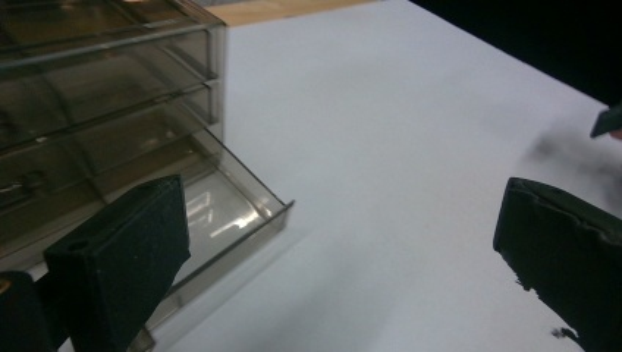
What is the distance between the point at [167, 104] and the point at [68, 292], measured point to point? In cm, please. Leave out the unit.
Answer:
13.3
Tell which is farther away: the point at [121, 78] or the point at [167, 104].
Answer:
point at [167, 104]
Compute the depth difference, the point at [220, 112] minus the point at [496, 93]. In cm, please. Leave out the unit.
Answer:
-21.5
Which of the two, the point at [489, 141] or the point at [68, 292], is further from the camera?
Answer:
point at [489, 141]
